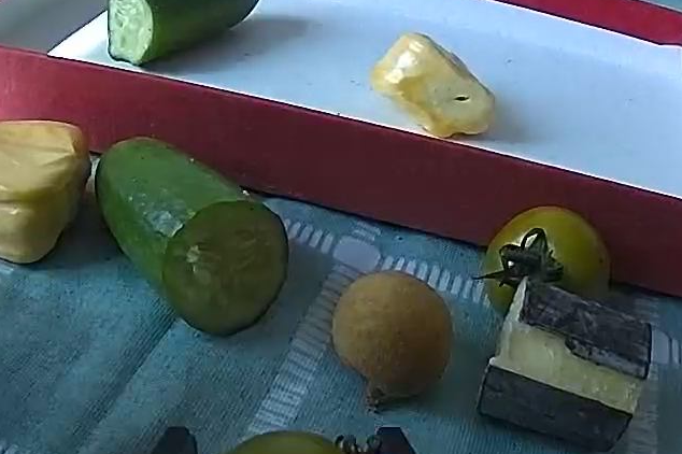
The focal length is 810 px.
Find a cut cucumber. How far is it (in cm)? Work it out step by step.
Pixel: (208, 245)
Endpoints: (151, 281), (222, 177)
Size in the image = sqrt((222 - 151)^2 + (281 - 177)^2) = 126 px
Actual size: about 3.1 cm
Depth = focal length * actual size / size in the image = 810 * 3.1 / 126 = 19.9 cm
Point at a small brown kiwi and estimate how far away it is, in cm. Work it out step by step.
Pixel: (393, 328)
Endpoints: (359, 278), (428, 388)
Size in the image = sqrt((428 - 359)^2 + (388 - 278)^2) = 130 px
Actual size: about 3.1 cm
Depth = focal length * actual size / size in the image = 810 * 3.1 / 130 = 19.3 cm
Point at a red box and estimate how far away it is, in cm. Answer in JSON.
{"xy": [679, 168], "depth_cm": 29.5}
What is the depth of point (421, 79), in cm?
28.0
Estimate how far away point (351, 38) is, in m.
0.353
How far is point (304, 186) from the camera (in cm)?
24.3
